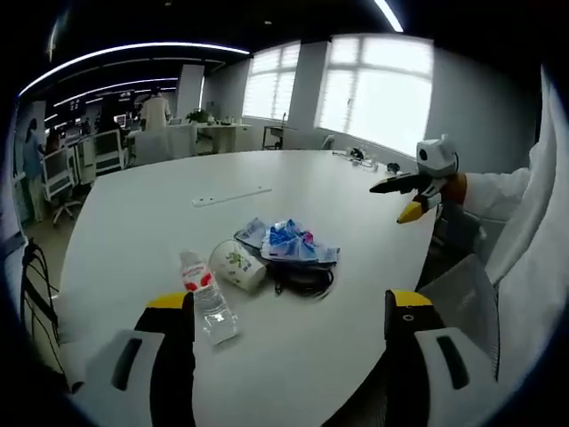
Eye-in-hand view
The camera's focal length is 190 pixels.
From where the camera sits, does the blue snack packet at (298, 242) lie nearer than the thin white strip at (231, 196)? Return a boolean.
true
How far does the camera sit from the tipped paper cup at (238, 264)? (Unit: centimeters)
approximately 28.3 cm
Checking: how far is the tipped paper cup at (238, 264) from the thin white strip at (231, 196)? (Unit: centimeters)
approximately 37.3 cm
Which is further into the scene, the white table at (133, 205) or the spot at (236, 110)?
the spot at (236, 110)
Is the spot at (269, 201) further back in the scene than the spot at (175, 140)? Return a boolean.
false
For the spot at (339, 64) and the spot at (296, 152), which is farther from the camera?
the spot at (339, 64)
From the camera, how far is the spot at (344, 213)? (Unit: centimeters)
approximately 62.7 cm
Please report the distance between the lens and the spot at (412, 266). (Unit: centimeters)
approximately 41.0 cm
